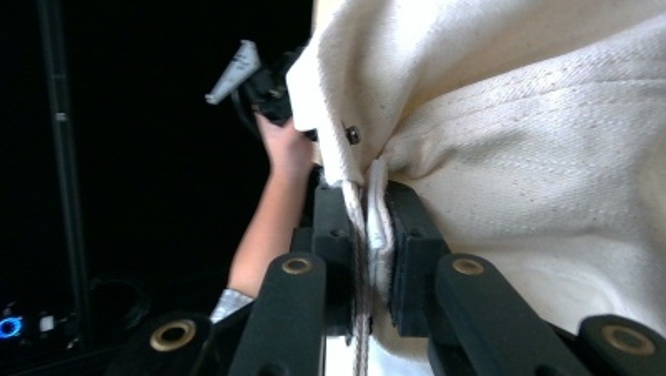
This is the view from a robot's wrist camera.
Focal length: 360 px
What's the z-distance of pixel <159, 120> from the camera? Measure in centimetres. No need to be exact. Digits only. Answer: 113
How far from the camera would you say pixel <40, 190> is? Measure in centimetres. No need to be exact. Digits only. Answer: 102
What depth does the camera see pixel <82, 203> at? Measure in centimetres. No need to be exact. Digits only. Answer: 109
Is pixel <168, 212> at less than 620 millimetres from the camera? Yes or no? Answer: No
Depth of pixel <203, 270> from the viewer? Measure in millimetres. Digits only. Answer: 1388
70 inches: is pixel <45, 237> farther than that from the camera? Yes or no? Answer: No
